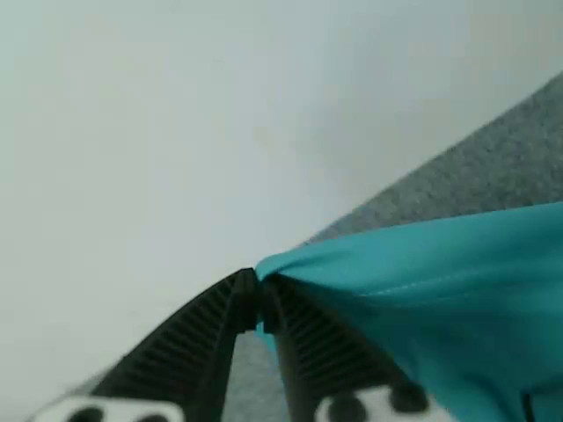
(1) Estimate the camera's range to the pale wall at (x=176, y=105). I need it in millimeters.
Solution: Roughly 337 mm.
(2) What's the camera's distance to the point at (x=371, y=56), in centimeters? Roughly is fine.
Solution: The point at (x=371, y=56) sits about 37 cm away.
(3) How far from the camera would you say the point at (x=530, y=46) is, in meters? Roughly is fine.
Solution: The point at (x=530, y=46) sits about 0.40 m away.
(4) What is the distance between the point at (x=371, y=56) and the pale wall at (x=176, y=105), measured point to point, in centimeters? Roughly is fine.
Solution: ~18 cm
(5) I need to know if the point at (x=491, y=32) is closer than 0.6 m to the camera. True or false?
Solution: true
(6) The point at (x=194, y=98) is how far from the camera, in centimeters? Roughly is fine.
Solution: About 34 cm.
